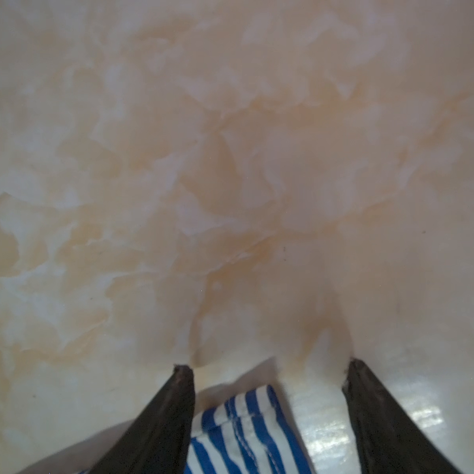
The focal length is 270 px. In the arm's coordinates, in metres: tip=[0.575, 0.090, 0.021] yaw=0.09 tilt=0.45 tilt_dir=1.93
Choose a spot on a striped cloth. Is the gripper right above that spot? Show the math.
Striped cloth: pixel (244, 440)
Spot straight below the gripper: (268, 369)
Error right in the picture ≈ -0.009 m
Error up in the picture ≈ -0.026 m
Picture right, in the arm's axes = (cos(yaw), sin(yaw)) = (cos(0.09), sin(0.09)) = (0.996, 0.090)
Picture up, in the arm's axes = (-sin(yaw), cos(yaw)) = (-0.090, 0.996)
Move = error right × picture right + error up × picture up = -0.009 × (0.996, 0.090) + (-0.026) × (-0.090, 0.996) = (-0.007, -0.027) m
New position = tip + move = (0.575, 0.090) + (-0.007, -0.027) = (0.568, 0.063) m
Length of the move = √((-0.007)² + (-0.027)²) = 0.028 m
Lined up (within 0.02 m)? 0.028 ≥ 0.02, so no
